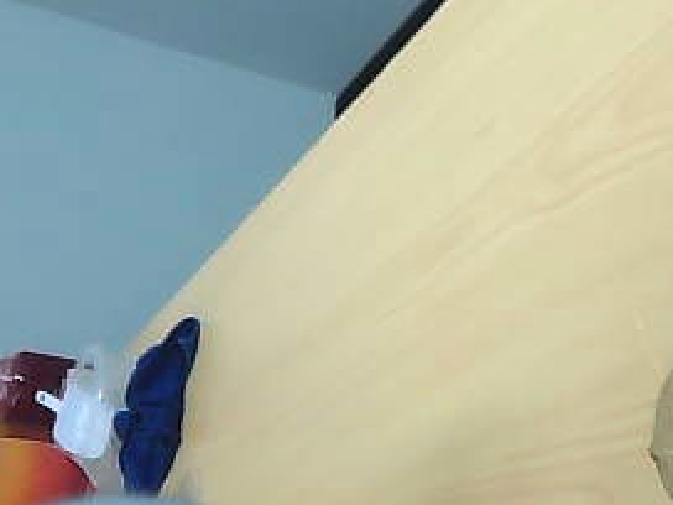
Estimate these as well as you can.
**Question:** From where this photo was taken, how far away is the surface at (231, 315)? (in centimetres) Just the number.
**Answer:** 108.6

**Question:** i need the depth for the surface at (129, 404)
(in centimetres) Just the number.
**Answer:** 118.9

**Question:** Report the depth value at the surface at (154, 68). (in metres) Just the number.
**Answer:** 2.827

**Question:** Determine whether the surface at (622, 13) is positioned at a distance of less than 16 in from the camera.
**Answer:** no

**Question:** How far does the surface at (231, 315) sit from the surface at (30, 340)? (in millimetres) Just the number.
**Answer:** 1472

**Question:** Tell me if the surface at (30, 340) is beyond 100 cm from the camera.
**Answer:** yes

